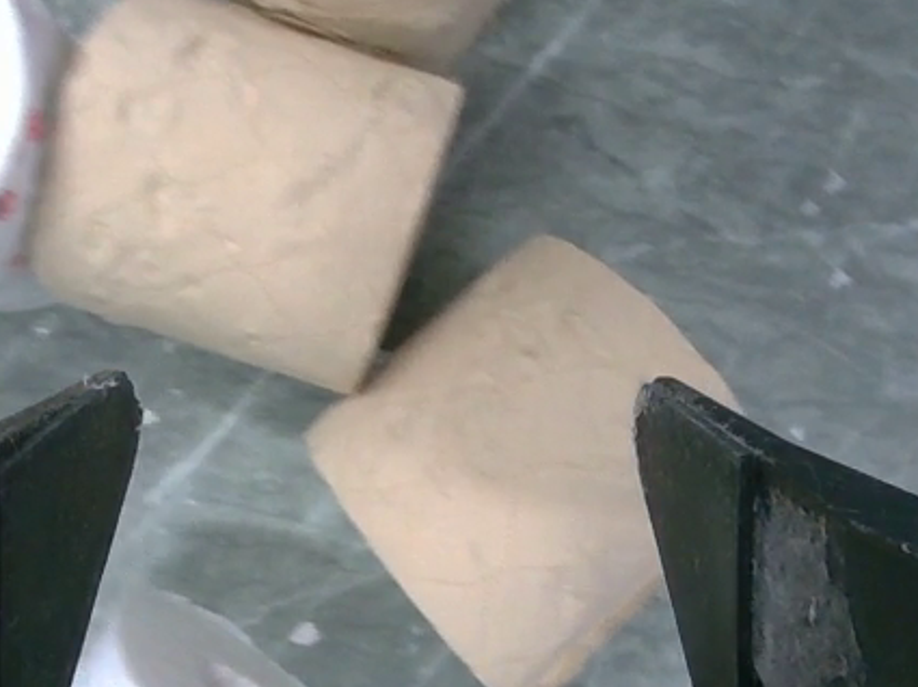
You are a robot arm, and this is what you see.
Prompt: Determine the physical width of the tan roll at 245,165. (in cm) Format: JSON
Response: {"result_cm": 10.5}

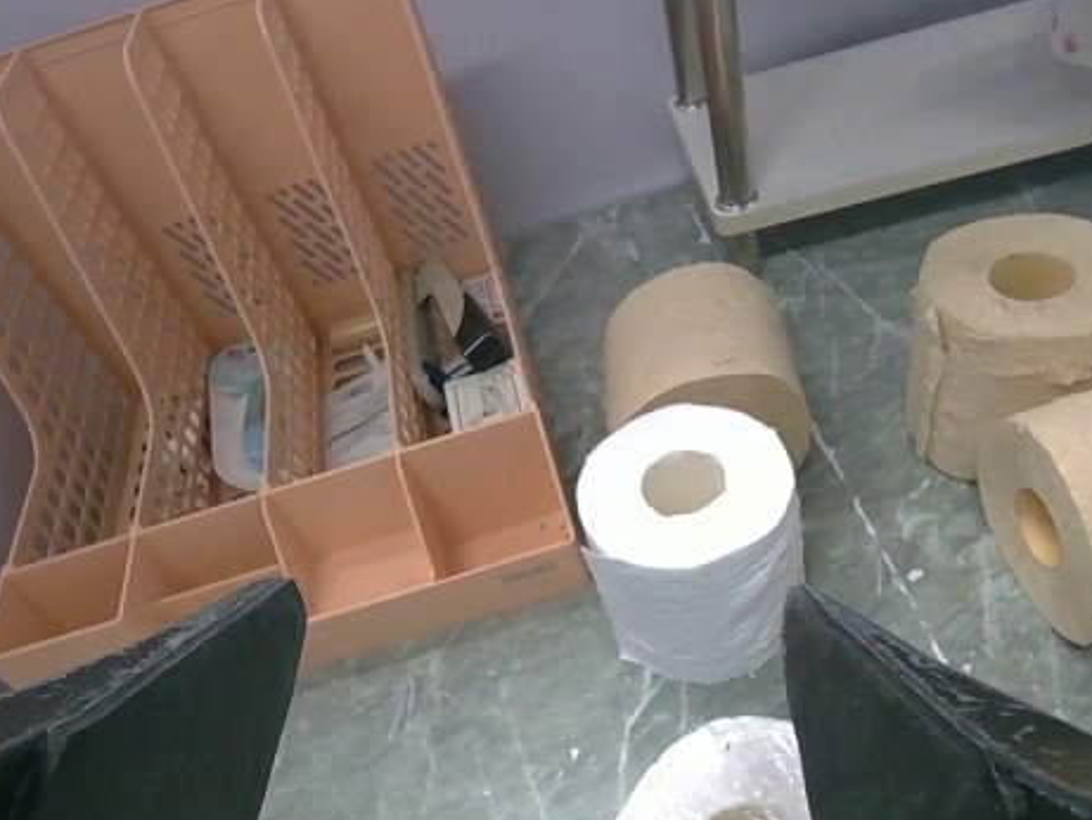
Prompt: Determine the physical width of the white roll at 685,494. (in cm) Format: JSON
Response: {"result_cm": 9.9}

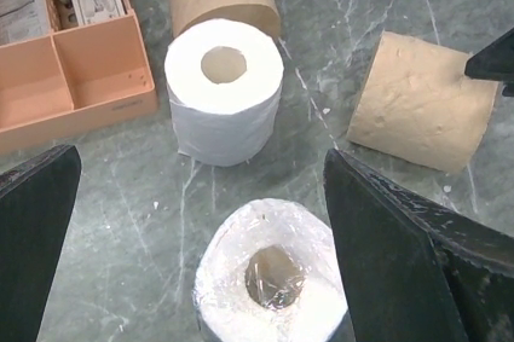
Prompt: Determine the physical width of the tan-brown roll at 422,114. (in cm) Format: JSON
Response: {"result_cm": 10.4}

